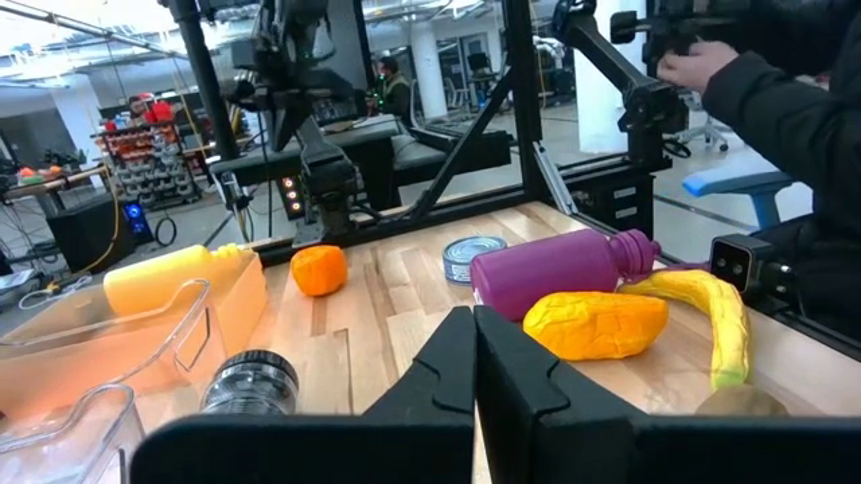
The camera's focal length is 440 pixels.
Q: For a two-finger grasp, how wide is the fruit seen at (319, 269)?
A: Approximately 73 millimetres.
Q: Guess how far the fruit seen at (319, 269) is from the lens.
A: That's 567 millimetres.
